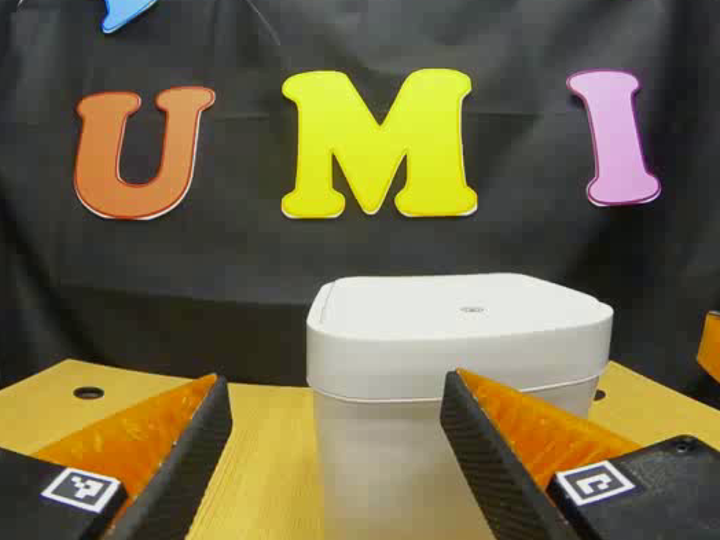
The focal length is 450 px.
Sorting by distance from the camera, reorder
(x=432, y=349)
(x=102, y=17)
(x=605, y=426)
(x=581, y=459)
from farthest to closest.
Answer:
(x=102, y=17)
(x=605, y=426)
(x=432, y=349)
(x=581, y=459)

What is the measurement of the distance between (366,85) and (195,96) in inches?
12.28

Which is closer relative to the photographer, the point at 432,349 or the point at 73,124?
the point at 432,349

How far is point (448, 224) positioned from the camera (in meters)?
0.708

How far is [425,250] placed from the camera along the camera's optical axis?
0.710 m

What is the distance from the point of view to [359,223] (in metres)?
0.707

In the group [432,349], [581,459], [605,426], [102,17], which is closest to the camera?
[581,459]

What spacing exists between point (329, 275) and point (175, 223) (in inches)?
11.07

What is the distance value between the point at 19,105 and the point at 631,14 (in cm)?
131.1

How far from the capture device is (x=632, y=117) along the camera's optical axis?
0.648 metres

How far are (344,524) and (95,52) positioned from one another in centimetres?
96.6

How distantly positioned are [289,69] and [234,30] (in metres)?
0.153

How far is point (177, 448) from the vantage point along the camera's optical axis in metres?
0.106

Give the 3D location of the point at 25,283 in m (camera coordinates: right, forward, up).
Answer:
(-0.653, 0.684, -0.065)

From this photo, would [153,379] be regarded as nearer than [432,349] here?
No

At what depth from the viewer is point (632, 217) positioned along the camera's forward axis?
2.242 feet

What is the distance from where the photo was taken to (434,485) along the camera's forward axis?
0.246 metres

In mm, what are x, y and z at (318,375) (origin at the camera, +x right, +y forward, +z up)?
(-23, 241, -68)

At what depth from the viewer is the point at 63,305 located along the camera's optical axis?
0.692 m

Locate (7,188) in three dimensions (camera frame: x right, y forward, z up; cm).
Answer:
(-69.6, 64.8, 14.5)

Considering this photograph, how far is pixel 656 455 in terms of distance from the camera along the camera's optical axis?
7.9 cm

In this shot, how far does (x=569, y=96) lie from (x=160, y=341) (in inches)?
34.39

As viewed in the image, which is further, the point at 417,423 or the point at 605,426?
the point at 605,426
